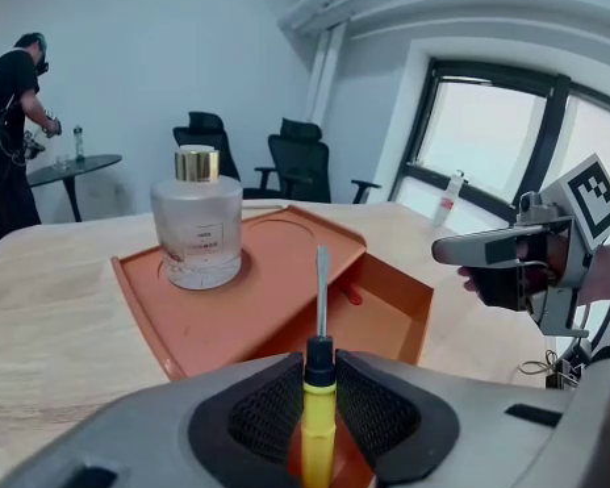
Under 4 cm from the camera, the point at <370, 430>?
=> no
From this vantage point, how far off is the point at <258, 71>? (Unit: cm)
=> about 147.4 cm
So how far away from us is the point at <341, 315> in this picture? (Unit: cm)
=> about 22.5 cm
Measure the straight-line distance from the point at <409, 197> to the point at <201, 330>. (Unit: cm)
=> about 168.4 cm
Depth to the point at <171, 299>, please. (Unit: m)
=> about 0.125 m
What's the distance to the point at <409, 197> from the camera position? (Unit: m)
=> about 1.467 m
